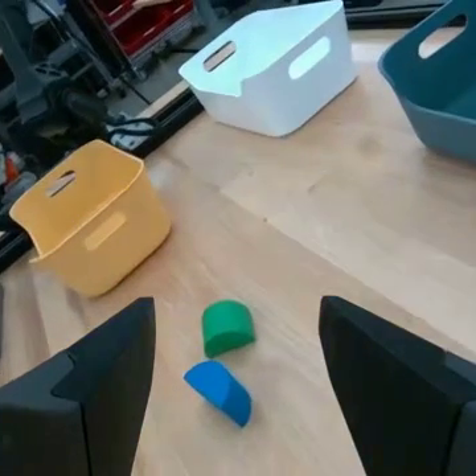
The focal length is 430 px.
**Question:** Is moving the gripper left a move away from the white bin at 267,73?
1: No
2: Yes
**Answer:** 2

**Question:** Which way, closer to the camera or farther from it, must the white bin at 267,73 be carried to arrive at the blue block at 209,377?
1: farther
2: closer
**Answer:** 2

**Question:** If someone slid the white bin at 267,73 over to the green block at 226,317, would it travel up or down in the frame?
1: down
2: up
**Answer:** 1

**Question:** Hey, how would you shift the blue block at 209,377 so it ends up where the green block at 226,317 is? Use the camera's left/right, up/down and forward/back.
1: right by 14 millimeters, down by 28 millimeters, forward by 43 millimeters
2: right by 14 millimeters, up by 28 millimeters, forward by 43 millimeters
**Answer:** 2

